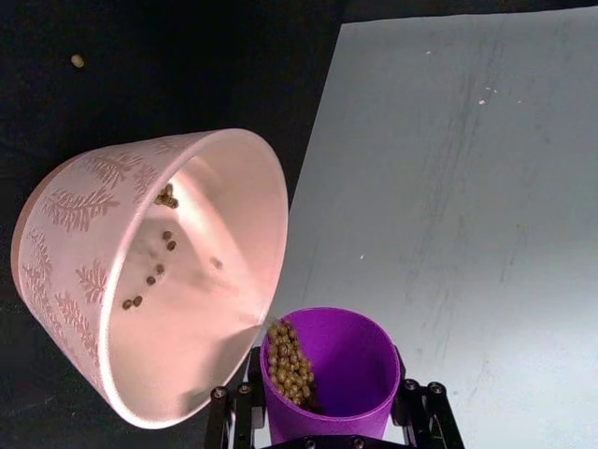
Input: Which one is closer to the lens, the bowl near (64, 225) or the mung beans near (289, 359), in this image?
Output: The bowl
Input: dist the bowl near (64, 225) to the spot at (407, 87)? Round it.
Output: About 70 cm
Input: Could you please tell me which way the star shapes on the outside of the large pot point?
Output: The pattern on the outside of the pot is actually leafy sprigs, not stars.
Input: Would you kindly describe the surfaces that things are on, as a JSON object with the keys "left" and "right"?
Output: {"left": "black cloth-like surface", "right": "smooth grey sheet with faint smudges"}
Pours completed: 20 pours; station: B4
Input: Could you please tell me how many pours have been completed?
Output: 20 pours have been completed.
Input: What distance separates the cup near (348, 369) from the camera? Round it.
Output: About 16 cm
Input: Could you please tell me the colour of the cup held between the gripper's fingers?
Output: Bright purple
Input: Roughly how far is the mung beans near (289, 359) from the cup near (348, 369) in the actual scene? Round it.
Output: About 3 cm
